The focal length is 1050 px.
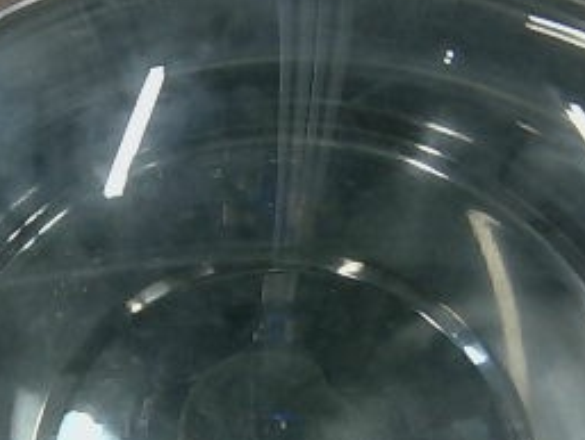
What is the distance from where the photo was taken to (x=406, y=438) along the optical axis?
0.279 metres

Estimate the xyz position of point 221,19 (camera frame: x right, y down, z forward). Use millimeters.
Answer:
(-14, -39, 210)

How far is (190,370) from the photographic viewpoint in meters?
0.275

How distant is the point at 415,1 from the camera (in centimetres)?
20.6

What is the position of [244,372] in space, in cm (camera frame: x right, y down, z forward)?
(-1.3, 4.0, 27.6)

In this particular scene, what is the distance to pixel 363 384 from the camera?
278 mm

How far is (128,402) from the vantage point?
274 millimetres

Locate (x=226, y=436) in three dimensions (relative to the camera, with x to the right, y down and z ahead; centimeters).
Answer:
(-1.7, 5.7, 27.6)

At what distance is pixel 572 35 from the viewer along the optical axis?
201mm

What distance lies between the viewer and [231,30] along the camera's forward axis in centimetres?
21.3

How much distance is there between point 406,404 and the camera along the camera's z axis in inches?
10.96

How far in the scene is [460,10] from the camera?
0.204 meters
